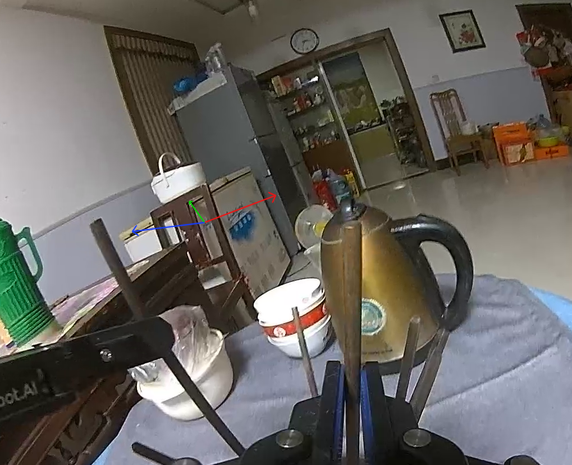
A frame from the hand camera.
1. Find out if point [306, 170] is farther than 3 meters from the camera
yep
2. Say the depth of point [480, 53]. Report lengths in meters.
3.59
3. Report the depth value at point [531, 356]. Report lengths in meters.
0.33
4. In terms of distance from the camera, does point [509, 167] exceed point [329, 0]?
nope
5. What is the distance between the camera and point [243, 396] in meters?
0.52
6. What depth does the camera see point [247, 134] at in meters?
2.86
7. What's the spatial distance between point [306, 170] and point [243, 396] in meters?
3.74
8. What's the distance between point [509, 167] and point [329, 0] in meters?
3.14
